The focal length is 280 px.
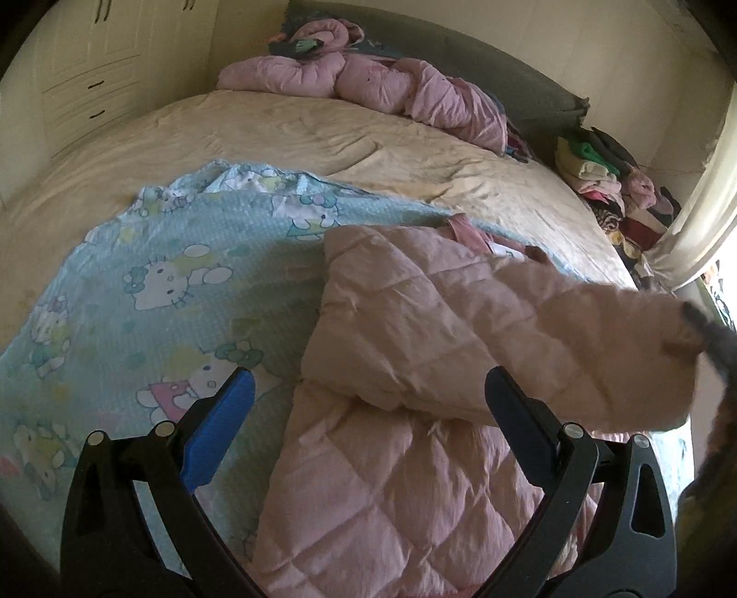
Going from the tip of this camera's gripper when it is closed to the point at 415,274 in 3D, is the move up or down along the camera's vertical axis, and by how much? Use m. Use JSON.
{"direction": "up", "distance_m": 0.051}

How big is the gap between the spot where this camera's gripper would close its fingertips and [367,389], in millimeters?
67

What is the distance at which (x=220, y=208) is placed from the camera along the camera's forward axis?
337mm

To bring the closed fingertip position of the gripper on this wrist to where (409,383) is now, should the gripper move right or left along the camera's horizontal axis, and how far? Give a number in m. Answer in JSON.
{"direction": "right", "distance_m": 0.027}

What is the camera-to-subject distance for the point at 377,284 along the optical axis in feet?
0.78

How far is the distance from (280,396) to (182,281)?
0.17m

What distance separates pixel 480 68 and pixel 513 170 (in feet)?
3.09

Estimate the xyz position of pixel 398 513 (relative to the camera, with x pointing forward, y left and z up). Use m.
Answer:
(0.151, -0.020, -0.151)

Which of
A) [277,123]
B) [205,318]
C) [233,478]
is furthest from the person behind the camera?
[277,123]

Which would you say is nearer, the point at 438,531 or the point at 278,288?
the point at 438,531

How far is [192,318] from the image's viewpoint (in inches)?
9.55

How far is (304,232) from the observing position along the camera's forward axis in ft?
1.18

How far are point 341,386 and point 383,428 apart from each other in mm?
46

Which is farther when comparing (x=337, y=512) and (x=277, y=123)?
(x=277, y=123)

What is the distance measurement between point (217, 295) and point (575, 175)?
179.3 centimetres

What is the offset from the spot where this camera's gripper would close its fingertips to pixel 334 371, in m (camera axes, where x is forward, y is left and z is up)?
(0.066, 0.024, -0.021)

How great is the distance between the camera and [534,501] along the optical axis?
0.548 feet

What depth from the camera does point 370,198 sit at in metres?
0.43

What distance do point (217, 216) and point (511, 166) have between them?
3.801 feet

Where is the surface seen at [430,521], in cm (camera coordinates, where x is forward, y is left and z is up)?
(14.8, -4.4, -16.0)

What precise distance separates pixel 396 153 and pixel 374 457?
707 mm

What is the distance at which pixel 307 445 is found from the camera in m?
0.17

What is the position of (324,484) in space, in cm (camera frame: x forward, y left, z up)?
(15.3, 2.8, -12.4)

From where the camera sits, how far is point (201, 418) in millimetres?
69

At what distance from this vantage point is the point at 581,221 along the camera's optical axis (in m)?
0.88

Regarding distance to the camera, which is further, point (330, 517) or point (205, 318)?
point (205, 318)

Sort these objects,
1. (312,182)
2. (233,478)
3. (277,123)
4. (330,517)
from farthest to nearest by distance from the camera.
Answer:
1. (277,123)
2. (312,182)
3. (233,478)
4. (330,517)
